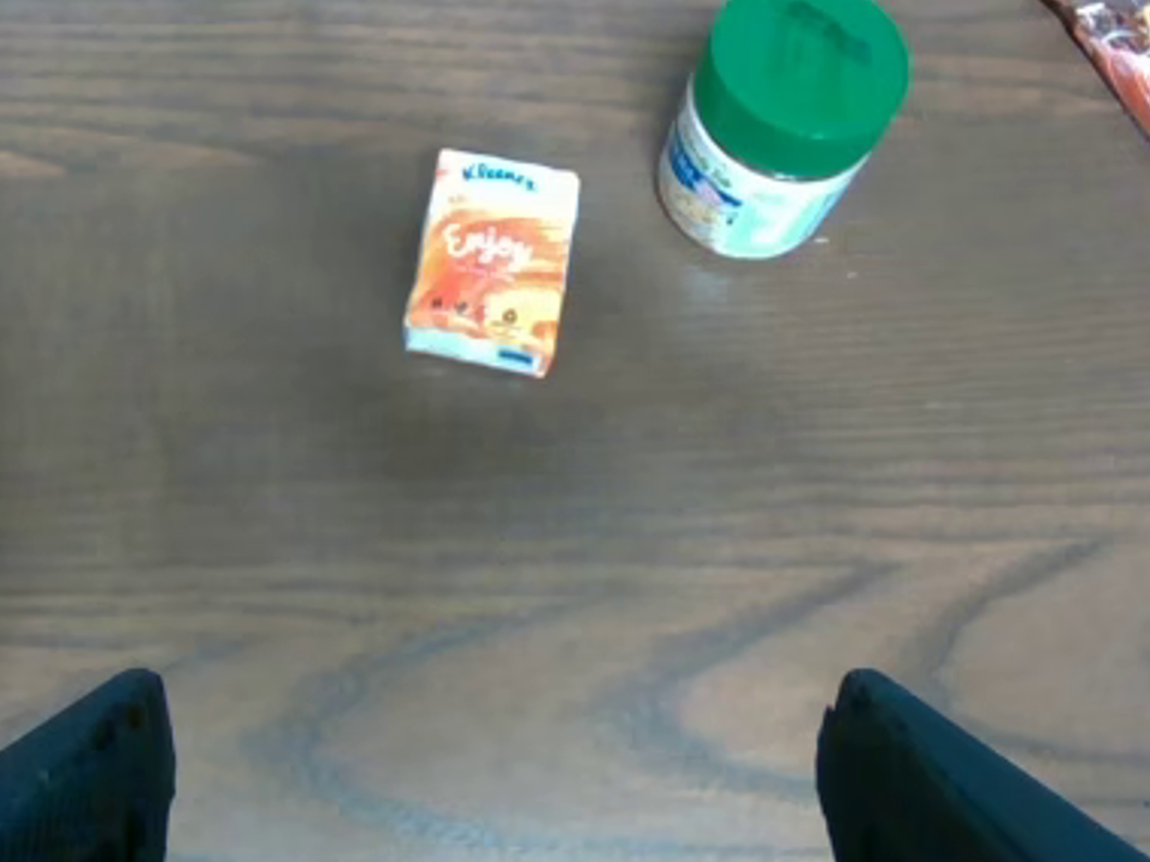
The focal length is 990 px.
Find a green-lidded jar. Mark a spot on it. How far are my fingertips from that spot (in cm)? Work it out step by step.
Where the fingertips would meet: pixel (482, 725), depth ≈ 9.5 cm
Green-lidded jar: pixel (797, 89), depth ≈ 30.9 cm
Forward = object depth − fingertip depth = 30.9 − 9.5 = 21.4 cm
Right of the fingertips ≈ 9.7 cm
Down from the fingertips ≈ -12.5 cm
Total distance = √(forward² + right² + down²) = √(21.4² + 9.7² + (-12.5)²) = 26.6 cm
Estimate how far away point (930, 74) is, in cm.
41.9
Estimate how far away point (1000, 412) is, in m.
0.36
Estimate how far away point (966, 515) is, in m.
0.35
